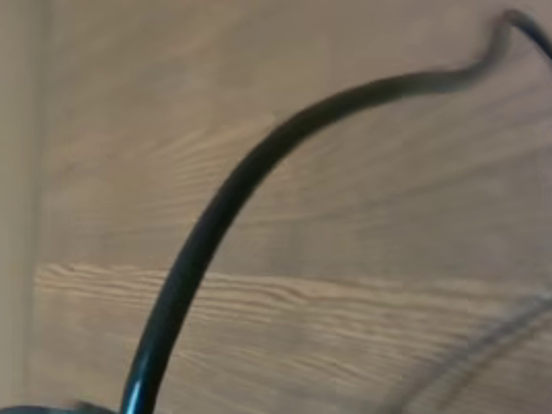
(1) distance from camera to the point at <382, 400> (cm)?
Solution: roughly 40.5 centimetres
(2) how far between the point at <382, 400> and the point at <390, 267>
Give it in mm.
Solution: roughly 78 millimetres
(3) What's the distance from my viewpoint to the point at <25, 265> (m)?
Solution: roughly 0.853 metres
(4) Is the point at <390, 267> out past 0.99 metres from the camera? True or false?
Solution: false
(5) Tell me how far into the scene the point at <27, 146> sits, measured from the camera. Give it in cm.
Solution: roughly 86.6 centimetres
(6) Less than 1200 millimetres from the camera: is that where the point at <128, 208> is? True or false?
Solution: true
